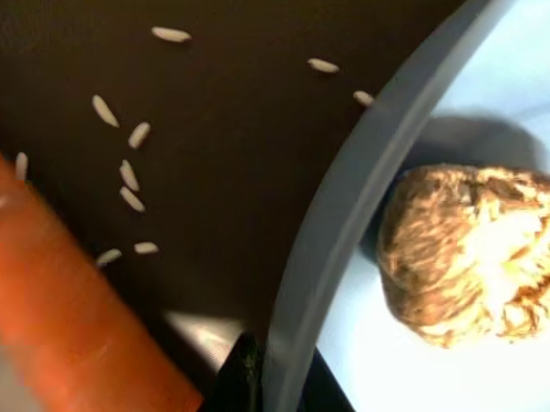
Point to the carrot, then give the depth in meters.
[13, 271], 0.073 m
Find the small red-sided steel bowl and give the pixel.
Not in this picture.
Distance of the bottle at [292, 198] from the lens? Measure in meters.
No bottle visible.
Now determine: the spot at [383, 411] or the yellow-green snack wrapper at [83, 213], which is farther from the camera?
No yellow-green snack wrapper visible.
